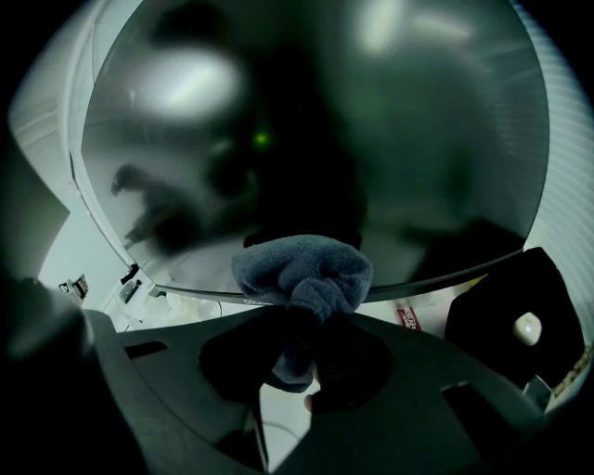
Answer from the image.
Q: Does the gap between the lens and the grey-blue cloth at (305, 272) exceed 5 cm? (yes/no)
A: Yes.
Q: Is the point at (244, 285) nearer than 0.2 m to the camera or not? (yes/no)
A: Yes.
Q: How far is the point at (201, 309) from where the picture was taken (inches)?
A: 11 in.
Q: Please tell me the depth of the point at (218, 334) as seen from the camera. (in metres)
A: 0.05 m.
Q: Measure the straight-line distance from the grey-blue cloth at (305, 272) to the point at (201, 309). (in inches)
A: 13 in.
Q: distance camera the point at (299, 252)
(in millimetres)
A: 101 mm.
